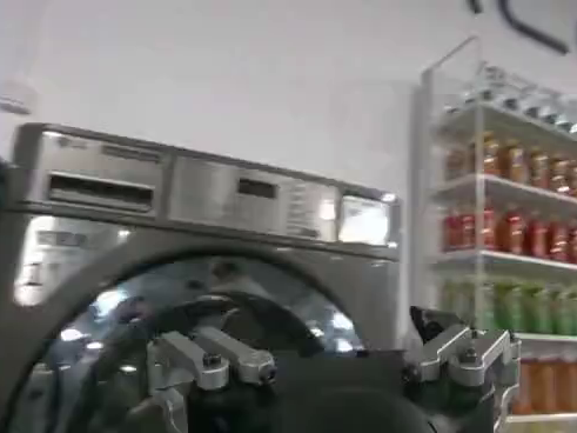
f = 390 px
Find out if the spot at pixel (337, 68) is farther than 100 inches from the camera
Answer yes or no.

No

Next, the distance between the spot at pixel (397, 251) and the spot at pixel (309, 273). Answer in inches. Roughly is fine.

8 inches

I need the actual distance from the spot at pixel (374, 321) to the spot at pixel (337, 68), not the on-screen one. Answer in inches. Roughly is fine.

58 inches

Can you estimate how far the spot at pixel (491, 138) is from the spot at pixel (541, 345) in inches? Roughly is fine.

39 inches

If I'm looking through this camera, how far away is the spot at pixel (64, 370) in inches? Roughly is fine.

22 inches

